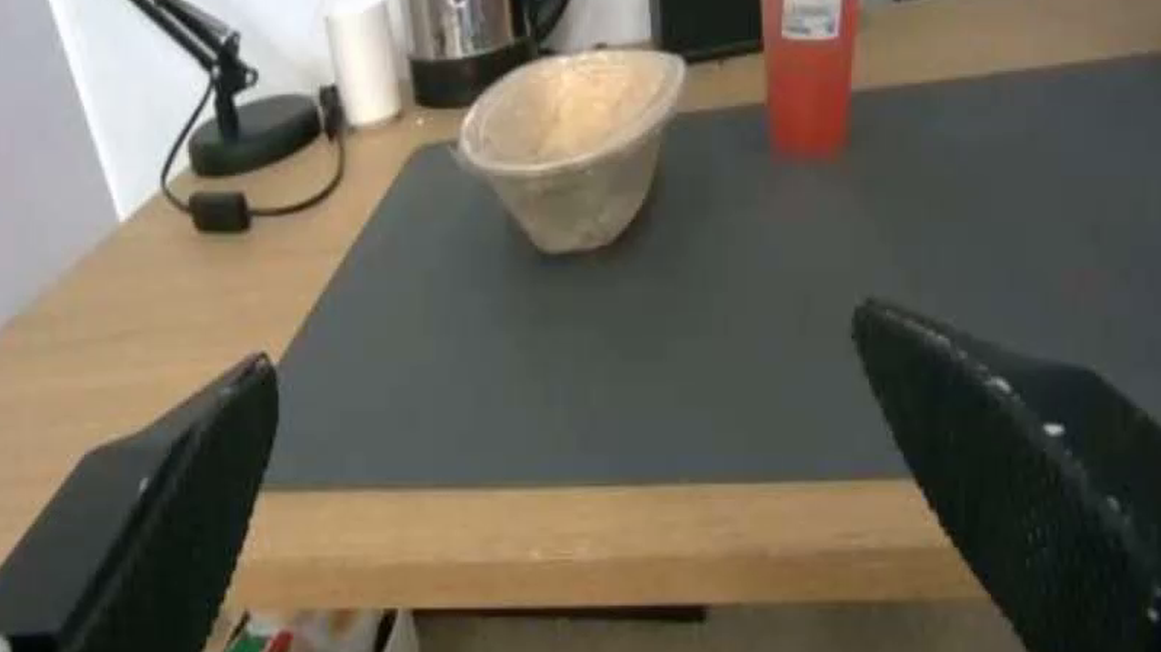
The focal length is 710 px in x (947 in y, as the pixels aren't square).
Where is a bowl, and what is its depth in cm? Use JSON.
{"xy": [538, 118], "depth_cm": 55.3}
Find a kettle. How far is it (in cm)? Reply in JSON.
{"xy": [475, 13], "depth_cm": 76.1}
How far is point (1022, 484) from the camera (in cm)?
8.9
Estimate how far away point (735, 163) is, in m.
0.544
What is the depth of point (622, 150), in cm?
40.3
